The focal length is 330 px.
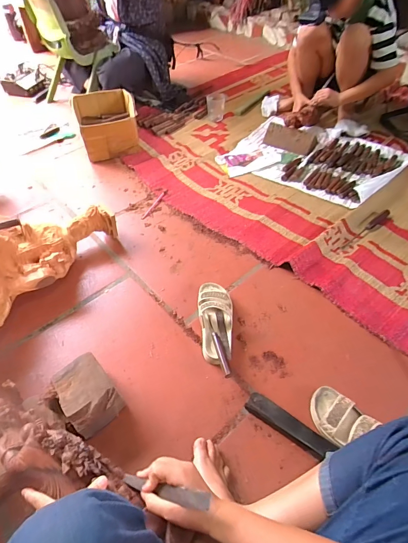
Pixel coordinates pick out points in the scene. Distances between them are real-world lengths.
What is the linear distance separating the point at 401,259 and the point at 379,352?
1.252ft

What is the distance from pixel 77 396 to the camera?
65.7cm

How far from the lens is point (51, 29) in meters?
1.39

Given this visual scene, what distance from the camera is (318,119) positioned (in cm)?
148.5

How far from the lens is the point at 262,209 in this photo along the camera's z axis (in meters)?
1.16

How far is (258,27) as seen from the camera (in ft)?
7.28

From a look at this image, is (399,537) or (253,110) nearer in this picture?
(399,537)

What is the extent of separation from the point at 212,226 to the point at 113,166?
552mm

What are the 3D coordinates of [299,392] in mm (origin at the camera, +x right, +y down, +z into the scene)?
(217, 273, 741)

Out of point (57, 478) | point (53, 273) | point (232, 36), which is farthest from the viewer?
point (232, 36)

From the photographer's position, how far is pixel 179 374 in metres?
0.78

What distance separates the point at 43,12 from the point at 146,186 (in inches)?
34.61

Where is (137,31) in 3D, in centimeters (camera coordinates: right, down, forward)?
(-31.7, -114.6, 155.9)

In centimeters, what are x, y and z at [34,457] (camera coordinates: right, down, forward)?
(-26.3, 28.8, 50.7)

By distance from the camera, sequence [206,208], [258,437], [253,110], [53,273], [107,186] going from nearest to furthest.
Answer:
[258,437], [53,273], [206,208], [107,186], [253,110]

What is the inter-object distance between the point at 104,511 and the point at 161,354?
20.96 inches

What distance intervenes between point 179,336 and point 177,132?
3.383 feet

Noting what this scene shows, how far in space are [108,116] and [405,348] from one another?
4.880 feet

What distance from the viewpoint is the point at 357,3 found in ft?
3.87

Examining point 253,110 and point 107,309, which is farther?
point 253,110

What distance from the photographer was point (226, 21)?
234.3 centimetres

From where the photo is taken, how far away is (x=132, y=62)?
1512mm

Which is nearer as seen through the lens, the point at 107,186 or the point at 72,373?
the point at 72,373
